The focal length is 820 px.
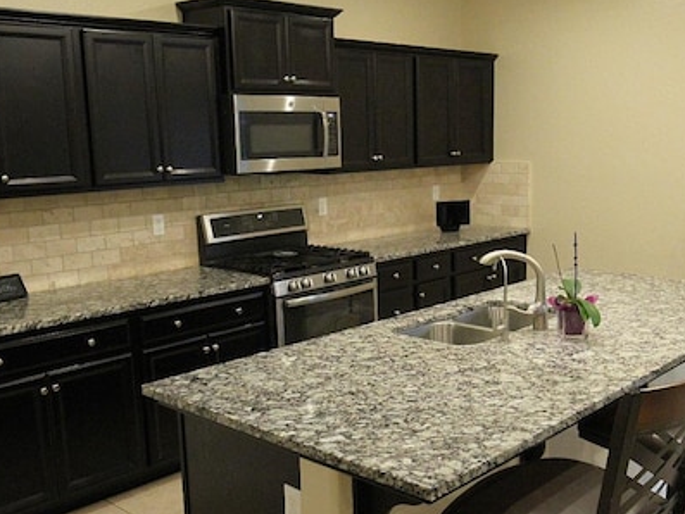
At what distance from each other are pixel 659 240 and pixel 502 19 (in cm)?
199

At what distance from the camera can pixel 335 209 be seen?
5455 millimetres

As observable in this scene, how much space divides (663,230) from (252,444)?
12.6 feet

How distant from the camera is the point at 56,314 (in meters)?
3.53

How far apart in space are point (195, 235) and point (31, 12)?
1.47 meters

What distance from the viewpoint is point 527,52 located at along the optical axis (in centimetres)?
579

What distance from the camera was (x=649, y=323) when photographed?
282cm

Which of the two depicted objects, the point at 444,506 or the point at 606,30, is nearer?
the point at 444,506

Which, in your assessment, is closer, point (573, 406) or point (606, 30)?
point (573, 406)

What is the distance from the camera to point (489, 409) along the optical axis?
2.01m

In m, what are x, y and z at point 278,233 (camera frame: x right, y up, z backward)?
(-0.38, 0.14, -5.01)

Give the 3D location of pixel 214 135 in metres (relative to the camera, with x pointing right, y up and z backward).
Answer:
(-0.66, 0.63, -4.35)

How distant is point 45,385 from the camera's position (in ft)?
11.4

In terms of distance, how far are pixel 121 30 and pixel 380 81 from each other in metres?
1.84

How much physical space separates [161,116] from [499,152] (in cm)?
285

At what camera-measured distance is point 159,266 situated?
4531mm

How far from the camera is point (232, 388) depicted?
7.46ft

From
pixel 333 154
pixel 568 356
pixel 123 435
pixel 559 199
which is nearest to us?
pixel 568 356

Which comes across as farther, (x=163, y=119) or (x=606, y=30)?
(x=606, y=30)

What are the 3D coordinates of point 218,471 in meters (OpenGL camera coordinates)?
(-0.35, -0.62, -2.37)

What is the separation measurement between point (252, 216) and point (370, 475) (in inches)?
130

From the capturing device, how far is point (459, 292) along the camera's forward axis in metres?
5.44

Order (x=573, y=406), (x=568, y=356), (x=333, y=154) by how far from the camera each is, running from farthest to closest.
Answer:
(x=333, y=154) → (x=568, y=356) → (x=573, y=406)
